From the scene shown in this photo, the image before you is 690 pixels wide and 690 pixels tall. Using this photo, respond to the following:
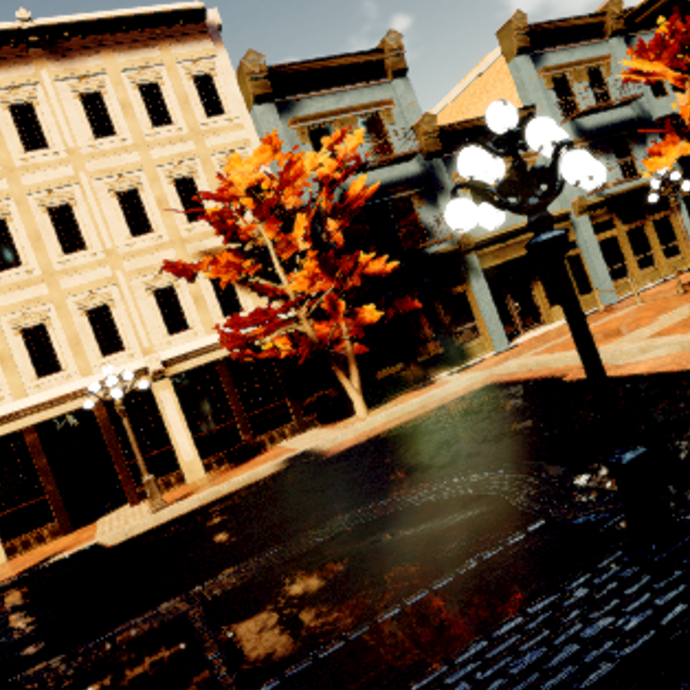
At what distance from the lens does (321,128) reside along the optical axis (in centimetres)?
2309

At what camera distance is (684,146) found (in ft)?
38.6

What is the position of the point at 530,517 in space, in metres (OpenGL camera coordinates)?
(1.97, -1.79, -7.24)

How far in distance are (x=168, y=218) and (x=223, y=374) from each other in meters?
4.84

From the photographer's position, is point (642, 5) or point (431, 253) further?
point (431, 253)

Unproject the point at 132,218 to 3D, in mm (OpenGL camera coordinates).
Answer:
(-5919, 3730, -21548)

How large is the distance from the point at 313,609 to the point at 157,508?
37.8 feet

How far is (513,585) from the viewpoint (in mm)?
5903

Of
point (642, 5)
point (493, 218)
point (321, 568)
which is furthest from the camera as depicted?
point (642, 5)

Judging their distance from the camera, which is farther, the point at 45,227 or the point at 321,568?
the point at 45,227

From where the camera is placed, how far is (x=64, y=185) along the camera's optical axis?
68.8ft

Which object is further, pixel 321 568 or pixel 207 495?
pixel 207 495

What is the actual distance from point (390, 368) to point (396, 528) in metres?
13.9

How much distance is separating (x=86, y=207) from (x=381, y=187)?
875 cm

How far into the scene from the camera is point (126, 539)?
1688cm

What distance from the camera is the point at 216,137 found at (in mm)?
22295

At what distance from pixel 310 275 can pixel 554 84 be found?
1475cm

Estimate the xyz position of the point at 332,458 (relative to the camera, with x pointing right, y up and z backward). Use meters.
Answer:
(-0.15, -2.55, -16.63)

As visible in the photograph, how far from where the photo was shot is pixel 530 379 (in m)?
16.5

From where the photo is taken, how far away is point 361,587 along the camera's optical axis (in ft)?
24.0

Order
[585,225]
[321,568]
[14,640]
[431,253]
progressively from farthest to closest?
[585,225]
[431,253]
[14,640]
[321,568]

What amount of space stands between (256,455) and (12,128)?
11.3m

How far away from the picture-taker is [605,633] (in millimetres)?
4541
